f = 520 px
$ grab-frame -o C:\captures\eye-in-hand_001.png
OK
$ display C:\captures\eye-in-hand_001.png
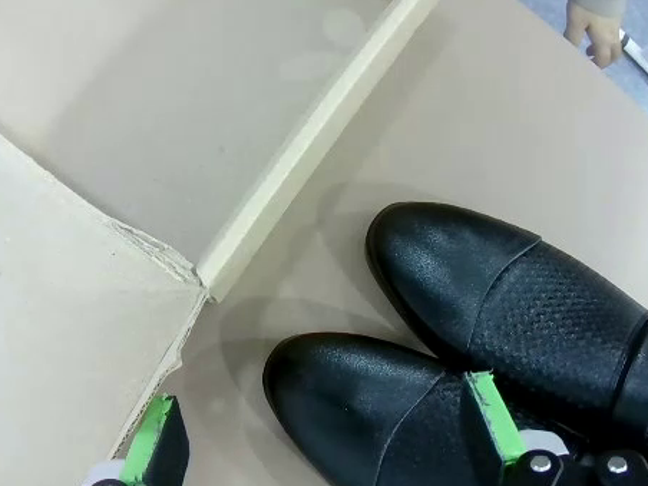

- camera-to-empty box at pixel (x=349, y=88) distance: 16 centimetres
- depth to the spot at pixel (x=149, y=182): 26 centimetres
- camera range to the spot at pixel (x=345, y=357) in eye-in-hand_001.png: 23 centimetres
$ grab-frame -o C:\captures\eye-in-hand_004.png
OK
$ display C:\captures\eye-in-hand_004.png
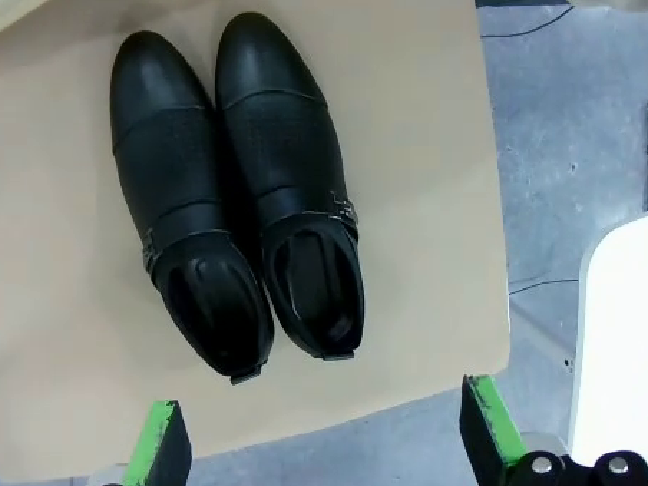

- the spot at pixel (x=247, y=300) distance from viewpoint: 36 centimetres
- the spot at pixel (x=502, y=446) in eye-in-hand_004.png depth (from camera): 10 centimetres
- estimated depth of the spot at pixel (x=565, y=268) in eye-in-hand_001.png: 25 centimetres
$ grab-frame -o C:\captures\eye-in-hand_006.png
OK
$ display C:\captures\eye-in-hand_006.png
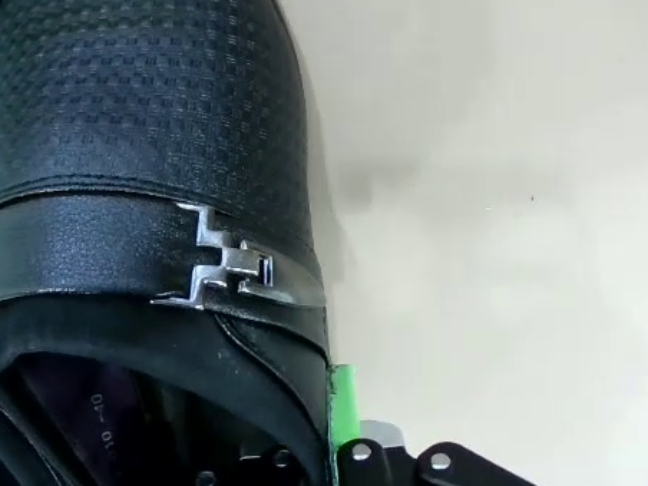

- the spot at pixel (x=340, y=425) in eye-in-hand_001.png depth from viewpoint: 22 centimetres
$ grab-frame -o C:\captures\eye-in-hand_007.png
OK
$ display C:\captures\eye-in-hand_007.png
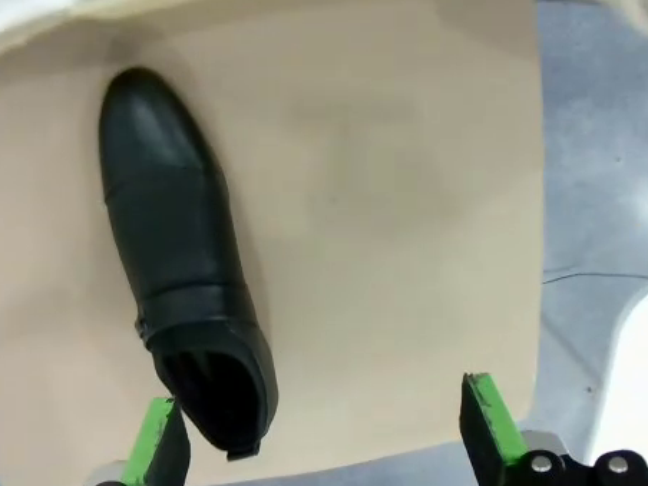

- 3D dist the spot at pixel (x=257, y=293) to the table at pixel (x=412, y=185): 14 centimetres
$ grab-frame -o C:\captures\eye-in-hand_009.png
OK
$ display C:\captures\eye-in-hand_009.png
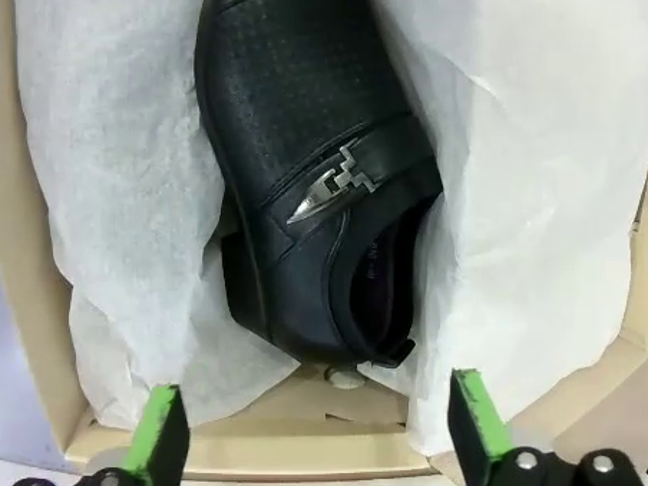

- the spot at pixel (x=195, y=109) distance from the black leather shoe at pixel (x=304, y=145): 5 centimetres
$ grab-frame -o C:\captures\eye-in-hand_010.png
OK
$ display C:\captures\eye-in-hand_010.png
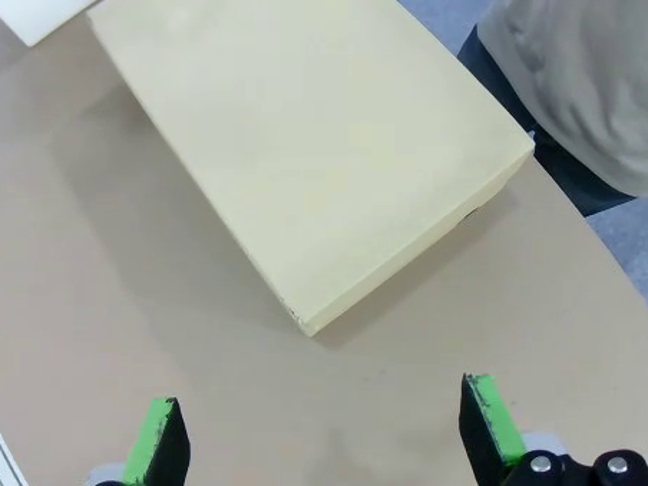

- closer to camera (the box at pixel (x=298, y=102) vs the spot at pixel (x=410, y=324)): the box at pixel (x=298, y=102)
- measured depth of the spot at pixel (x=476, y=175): 35 centimetres
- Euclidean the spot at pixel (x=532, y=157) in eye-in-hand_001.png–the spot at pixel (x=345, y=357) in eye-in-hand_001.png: 17 centimetres
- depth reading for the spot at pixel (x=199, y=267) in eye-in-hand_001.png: 14 centimetres
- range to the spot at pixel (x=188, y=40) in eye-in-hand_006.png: 12 centimetres
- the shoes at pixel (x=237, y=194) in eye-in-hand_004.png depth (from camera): 37 centimetres
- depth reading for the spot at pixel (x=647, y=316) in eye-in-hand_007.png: 46 centimetres
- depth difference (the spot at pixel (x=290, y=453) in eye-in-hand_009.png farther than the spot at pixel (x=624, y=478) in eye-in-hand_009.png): 20 centimetres
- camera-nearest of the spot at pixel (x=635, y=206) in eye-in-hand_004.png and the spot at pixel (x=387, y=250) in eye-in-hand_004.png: the spot at pixel (x=387, y=250) in eye-in-hand_004.png
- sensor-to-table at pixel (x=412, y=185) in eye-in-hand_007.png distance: 38 centimetres
